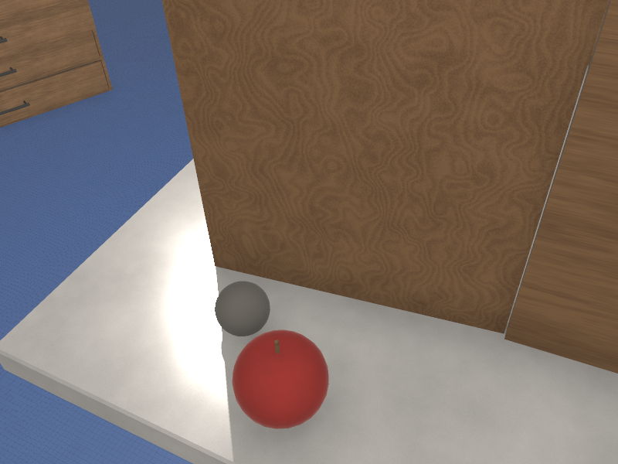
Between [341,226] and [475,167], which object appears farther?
[341,226]

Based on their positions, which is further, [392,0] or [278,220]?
[278,220]

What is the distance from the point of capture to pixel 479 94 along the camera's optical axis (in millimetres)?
313

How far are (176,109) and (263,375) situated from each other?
202.2 centimetres

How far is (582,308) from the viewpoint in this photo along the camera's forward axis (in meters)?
0.373

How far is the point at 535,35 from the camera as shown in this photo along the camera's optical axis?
28.3 centimetres

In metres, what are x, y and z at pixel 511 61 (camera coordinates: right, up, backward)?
(0.102, 0.086, -0.296)

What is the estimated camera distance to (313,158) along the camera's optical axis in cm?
37.8

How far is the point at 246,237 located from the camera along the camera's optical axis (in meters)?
0.449

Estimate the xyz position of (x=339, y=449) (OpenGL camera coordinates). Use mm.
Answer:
(19, -135, -365)

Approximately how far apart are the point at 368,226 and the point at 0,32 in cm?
197.9

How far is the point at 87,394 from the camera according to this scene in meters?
0.401

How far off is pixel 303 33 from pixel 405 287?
0.646ft

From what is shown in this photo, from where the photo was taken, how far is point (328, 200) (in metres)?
0.397

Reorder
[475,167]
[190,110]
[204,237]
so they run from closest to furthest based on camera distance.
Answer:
[475,167] → [190,110] → [204,237]

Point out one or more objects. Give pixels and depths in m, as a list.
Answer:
- ball [242, 308]: 0.406 m

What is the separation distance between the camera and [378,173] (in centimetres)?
36.9

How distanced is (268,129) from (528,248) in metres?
0.181
